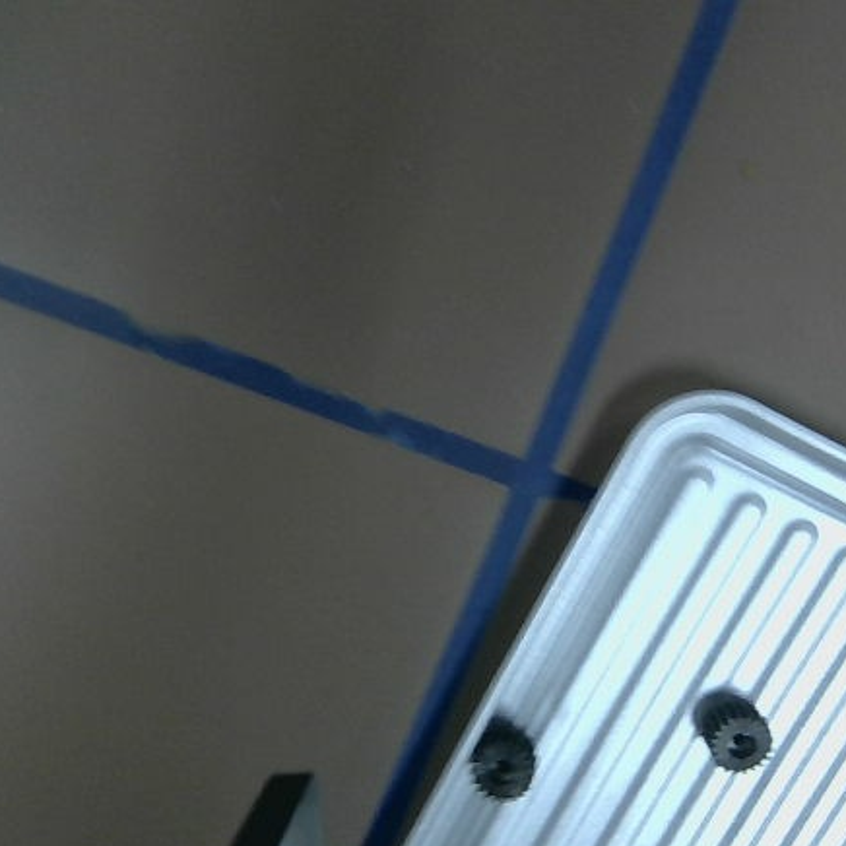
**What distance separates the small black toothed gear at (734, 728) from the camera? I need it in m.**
~0.296 m

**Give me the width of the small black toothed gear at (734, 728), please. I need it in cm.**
~2.0 cm

